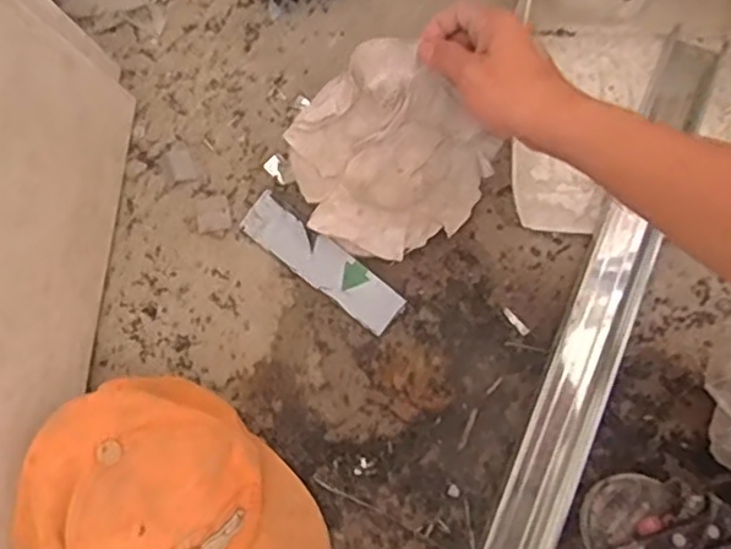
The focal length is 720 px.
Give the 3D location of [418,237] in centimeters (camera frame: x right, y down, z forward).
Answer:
(4.4, -3.2, 62.9)

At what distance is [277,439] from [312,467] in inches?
1.48

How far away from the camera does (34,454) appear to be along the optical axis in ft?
1.61

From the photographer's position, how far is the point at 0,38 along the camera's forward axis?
51.8 centimetres

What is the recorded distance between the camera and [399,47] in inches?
21.85

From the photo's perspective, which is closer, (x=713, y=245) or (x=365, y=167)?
(x=713, y=245)

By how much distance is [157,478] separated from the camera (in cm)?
47.7

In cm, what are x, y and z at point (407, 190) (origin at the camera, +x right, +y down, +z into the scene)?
(3.4, -6.9, 60.7)

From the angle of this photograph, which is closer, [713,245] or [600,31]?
[713,245]

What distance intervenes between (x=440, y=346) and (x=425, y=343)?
13 millimetres

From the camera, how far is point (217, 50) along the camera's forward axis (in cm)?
69.5

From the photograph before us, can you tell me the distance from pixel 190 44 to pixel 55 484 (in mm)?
433

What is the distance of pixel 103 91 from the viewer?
2.041ft

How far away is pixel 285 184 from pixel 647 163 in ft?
1.04

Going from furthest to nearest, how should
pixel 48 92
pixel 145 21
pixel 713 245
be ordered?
pixel 145 21 > pixel 48 92 > pixel 713 245

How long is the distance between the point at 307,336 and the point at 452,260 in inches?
5.71

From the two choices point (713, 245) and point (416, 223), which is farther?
point (416, 223)

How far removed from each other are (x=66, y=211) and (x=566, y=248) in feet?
1.40

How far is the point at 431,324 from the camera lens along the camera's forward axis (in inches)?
24.98

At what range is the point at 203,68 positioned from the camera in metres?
0.69

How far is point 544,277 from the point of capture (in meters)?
0.65

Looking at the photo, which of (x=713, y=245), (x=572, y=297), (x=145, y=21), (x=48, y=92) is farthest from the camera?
(x=145, y=21)

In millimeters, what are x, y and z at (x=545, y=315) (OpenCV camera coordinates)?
(154, 36, 635)
